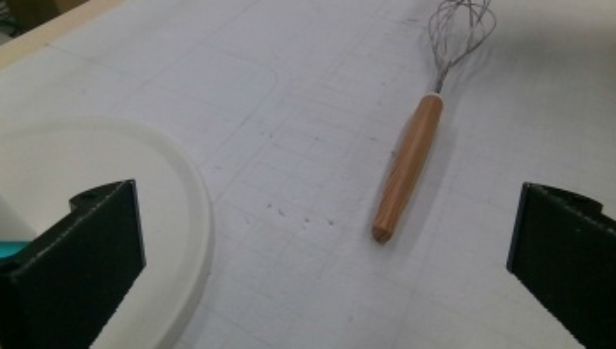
Q1. The spot at pixel <424, 83> is how far from the camera?
A1. 336 millimeters

Q2. What is the distance between the spot at pixel <433, 48> and the spot at pixel <117, 286>, measured point to point?
A2. 368 millimeters

Q3. distance from camera to the spot at pixel <359, 208>?
A3. 239 millimeters

Q4. Please determine whether the spot at pixel <133, 337> is closer to the camera than the spot at pixel <115, 217>.
A4. No

